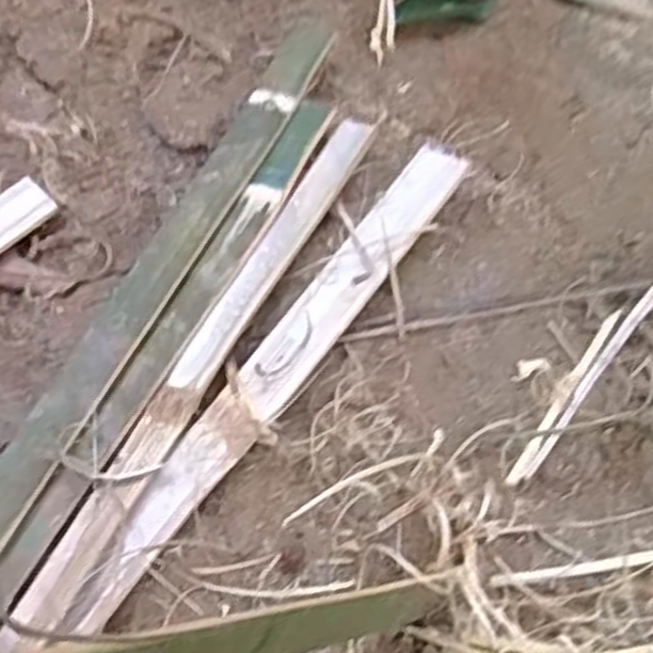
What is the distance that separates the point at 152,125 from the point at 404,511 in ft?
1.009

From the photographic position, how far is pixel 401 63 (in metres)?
0.604

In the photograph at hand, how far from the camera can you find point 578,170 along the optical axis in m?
0.570

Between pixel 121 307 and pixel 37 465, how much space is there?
10.3cm

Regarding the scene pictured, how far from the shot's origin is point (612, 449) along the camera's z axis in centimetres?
47.1

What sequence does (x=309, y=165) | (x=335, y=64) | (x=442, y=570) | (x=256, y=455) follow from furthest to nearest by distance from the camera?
(x=335, y=64)
(x=309, y=165)
(x=256, y=455)
(x=442, y=570)

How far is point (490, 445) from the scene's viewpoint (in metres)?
0.468

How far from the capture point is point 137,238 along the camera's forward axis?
53.7 centimetres

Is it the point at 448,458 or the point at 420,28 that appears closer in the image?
the point at 448,458

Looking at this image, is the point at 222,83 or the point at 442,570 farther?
the point at 222,83

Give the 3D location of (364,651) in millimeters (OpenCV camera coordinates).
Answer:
(20, 169, 420)

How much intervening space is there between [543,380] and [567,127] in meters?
0.198

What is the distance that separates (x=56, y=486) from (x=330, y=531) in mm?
151

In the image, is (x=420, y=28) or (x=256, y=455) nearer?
(x=256, y=455)

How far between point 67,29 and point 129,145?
0.110 m

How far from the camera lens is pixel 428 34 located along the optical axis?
61.3cm

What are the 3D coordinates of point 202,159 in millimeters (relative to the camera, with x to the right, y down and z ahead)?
(-81, -108, 555)

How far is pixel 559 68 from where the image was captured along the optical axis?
604mm

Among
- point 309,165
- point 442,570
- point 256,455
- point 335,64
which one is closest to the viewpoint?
point 442,570

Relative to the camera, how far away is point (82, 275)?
53.2 centimetres

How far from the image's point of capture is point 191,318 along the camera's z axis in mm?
496

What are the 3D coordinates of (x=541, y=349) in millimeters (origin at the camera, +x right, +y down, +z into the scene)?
(130, 14, 500)

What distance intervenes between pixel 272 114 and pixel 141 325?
6.59 inches
